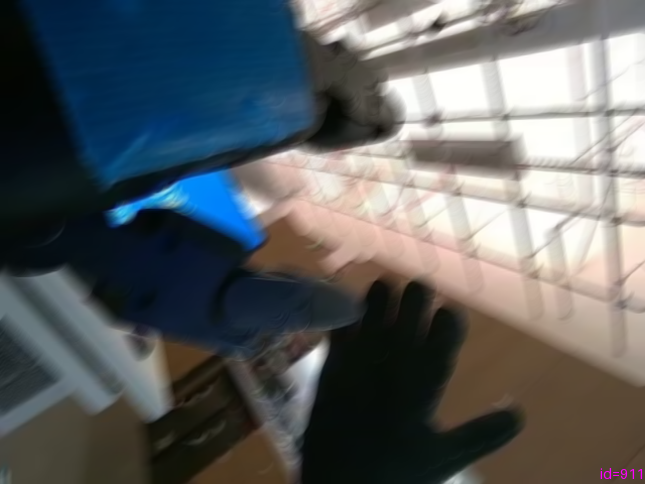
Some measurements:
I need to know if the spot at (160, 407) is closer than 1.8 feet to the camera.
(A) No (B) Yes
A

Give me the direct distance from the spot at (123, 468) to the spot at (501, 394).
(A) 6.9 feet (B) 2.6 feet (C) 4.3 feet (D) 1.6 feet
A

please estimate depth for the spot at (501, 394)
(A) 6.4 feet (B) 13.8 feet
A

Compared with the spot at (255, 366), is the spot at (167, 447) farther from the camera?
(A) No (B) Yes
A

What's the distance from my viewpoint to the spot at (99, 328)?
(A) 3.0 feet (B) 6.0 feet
A

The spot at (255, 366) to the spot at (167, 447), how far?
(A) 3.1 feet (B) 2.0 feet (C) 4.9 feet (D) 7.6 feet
A

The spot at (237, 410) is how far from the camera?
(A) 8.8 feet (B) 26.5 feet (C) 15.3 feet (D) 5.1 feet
A

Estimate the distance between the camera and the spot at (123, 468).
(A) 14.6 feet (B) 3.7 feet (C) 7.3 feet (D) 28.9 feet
C

